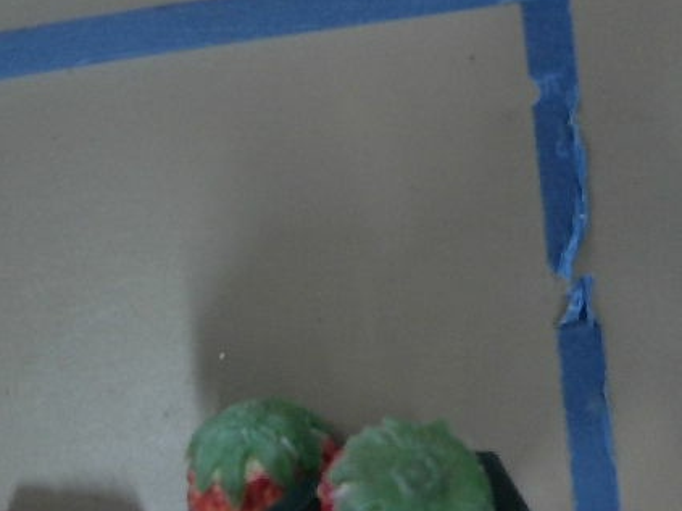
(1) Does the point at column 178, row 165 sit beyond the 20 cm mark from the camera? Answer in JSON.
Solution: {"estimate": false}
(2) Where along the depth axis is the point at column 320, row 373, counting from the camera? Use cm. Roughly is fine. Answer in JSON.
Solution: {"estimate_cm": 16}
(3) Looking at this photo, what's the depth of the point at column 508, row 318? Use cm. Roughly is fine. Answer in JSON.
Solution: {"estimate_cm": 16}
